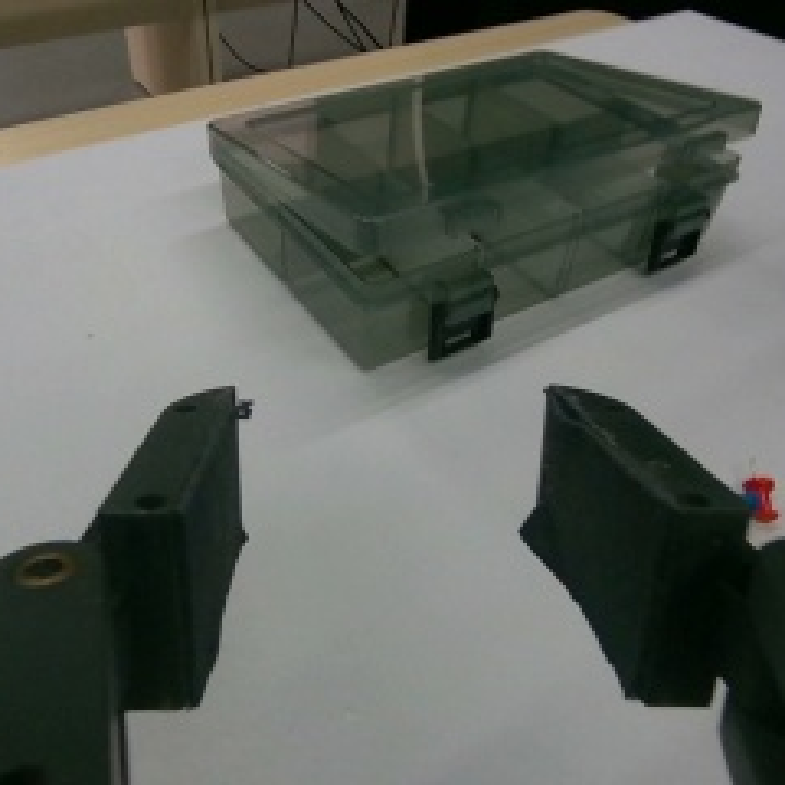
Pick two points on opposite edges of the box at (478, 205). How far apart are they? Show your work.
Real span ≈ 21.5 cm
Edge pixels: (259, 253), (729, 152)
Span in pixels = √((729 - 259)² + (253 - 152)²) = 481 px
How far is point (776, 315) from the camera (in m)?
0.302
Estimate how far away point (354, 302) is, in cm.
24.4
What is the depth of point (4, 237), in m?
0.329
